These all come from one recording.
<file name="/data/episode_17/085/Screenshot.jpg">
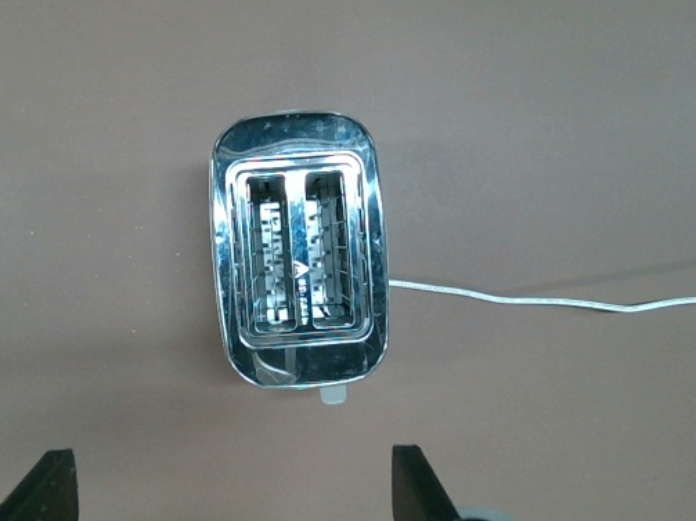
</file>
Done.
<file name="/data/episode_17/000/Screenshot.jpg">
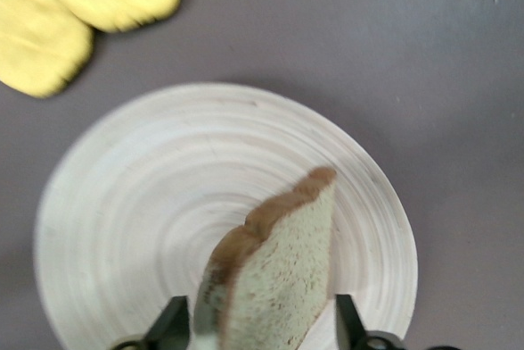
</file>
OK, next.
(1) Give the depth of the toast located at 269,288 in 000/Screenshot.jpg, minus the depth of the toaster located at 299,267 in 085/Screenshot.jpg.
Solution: -32.2 centimeters
